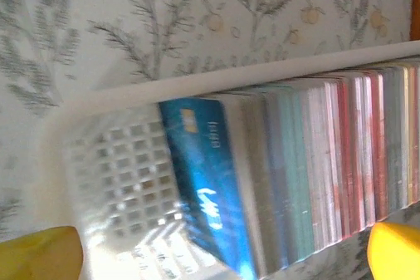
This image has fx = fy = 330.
Figure out the distance from the fingertips to the blue card at (x=203, y=184). Use cm.
Answer:
5.8 cm
